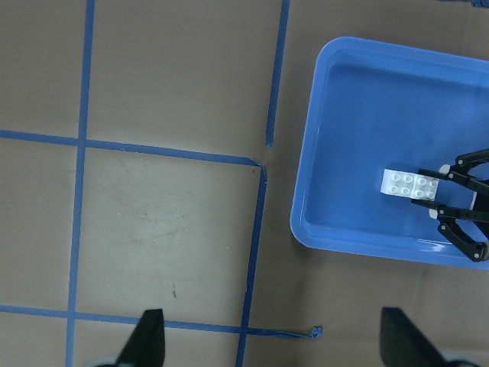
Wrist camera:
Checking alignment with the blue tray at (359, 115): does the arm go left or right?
Right

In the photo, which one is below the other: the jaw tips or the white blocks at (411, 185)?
The jaw tips

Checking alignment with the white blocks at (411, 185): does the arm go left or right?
Right

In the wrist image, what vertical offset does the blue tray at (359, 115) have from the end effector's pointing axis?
11.4 cm up

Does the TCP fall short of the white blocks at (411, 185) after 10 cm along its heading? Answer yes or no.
Yes

